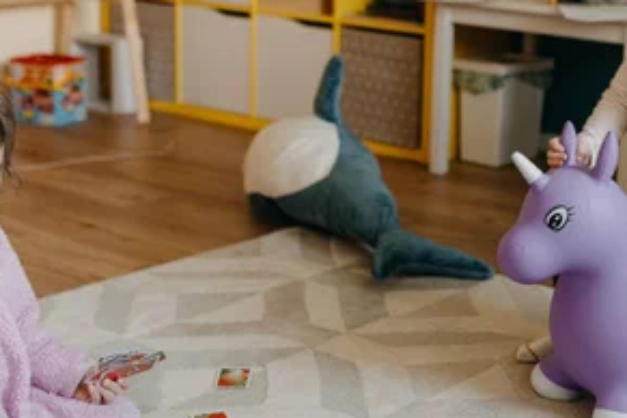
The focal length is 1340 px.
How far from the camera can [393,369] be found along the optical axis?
7.92 ft

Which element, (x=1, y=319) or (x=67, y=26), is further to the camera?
(x=67, y=26)

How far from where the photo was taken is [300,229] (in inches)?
127

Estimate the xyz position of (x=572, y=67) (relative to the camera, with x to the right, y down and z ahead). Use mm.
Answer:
(792, -432, 4059)

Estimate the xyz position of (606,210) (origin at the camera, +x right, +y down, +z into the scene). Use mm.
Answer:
(462, 2, 2093)

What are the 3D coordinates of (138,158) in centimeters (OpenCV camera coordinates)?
(-51, -15, 399)

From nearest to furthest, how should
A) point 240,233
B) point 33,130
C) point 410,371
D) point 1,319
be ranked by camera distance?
point 1,319 < point 410,371 < point 240,233 < point 33,130

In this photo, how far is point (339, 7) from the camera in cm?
414

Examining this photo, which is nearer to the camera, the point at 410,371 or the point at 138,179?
the point at 410,371

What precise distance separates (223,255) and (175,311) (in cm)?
37

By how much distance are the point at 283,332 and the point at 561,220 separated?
714 millimetres

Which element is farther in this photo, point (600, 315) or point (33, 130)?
point (33, 130)

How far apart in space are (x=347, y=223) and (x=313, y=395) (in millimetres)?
818

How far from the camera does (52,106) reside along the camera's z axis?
4370mm

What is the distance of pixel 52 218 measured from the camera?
3.33m

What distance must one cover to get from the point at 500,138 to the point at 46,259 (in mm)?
1482

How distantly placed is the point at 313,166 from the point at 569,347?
3.65 feet

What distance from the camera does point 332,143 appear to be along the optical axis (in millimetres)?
3182

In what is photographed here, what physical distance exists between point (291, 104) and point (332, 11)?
34 cm

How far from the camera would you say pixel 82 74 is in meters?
4.48

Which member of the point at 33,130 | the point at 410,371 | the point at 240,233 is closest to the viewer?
the point at 410,371

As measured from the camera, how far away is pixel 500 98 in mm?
3880

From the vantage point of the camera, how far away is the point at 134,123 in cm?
446
